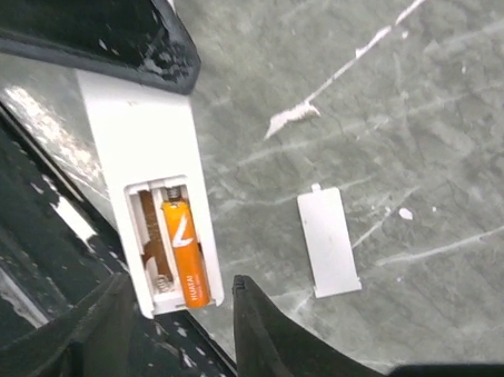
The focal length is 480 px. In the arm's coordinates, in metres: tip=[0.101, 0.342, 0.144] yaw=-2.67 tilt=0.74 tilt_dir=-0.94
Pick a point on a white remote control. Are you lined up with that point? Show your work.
White remote control: pixel (146, 135)
Spot straight below the gripper: (197, 255)
Gap right in the image ≈ -0.014 m
Gap up in the image ≈ 0.044 m
Image right, in the arm's axes = (cos(yaw), sin(yaw)) = (cos(-2.67), sin(-2.67)) = (-0.891, -0.454)
Image up, in the arm's axes = (-sin(yaw), cos(yaw)) = (0.454, -0.891)
Move = gap right × image right + gap up × image up = -0.014 × (-0.891, -0.454) + 0.044 × (0.454, -0.891) = (0.032, -0.033) m
Target = tip + move = (0.101, 0.342) + (0.032, -0.033) = (0.133, 0.309) m
Length of the move = √(0.032² + (-0.033)²) = 0.046 m
Lined up (within 0.02 m)? 0.046 ≥ 0.02, so no
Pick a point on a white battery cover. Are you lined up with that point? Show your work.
White battery cover: pixel (328, 241)
Spot straight below the gripper: (197, 255)
Gap right in the image ≈ 0.061 m
Gap up in the image ≈ -0.012 m, ignoring height (the point only appears above the landing spot because of the viewpoint)
Image right, in the arm's axes = (cos(yaw), sin(yaw)) = (cos(-2.67), sin(-2.67)) = (-0.891, -0.454)
Image up, in the arm's axes = (-sin(yaw), cos(yaw)) = (0.454, -0.891)
Move = gap right × image right + gap up × image up = 0.061 × (-0.891, -0.454) + (-0.012) × (0.454, -0.891) = (-0.060, -0.017) m
Target = tip + move = (0.101, 0.342) + (-0.060, -0.017) = (0.041, 0.325) m
Length of the move = √((-0.060)² + (-0.017)²) = 0.062 m
Lined up (within 0.02 m)? 0.062 ≥ 0.02, so no
